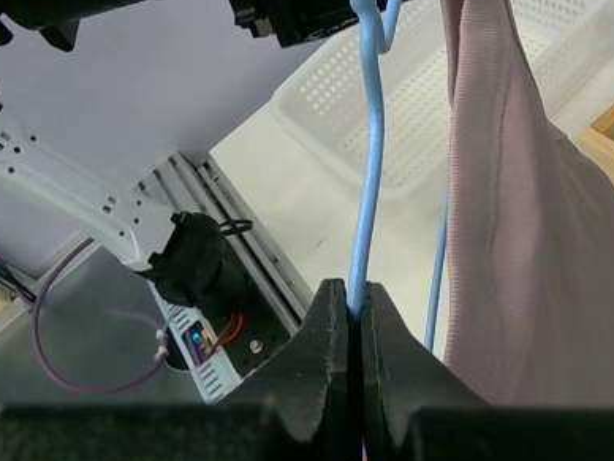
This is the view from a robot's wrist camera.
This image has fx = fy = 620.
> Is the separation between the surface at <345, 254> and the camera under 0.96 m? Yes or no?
Yes.
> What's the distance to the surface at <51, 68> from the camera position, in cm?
80.7 cm.
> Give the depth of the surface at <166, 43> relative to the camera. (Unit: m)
About 0.856 m.
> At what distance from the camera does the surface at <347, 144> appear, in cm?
About 79.6 cm from the camera.
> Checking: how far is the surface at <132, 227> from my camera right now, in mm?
607 mm, roughly.
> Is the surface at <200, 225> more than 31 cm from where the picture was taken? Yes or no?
Yes.
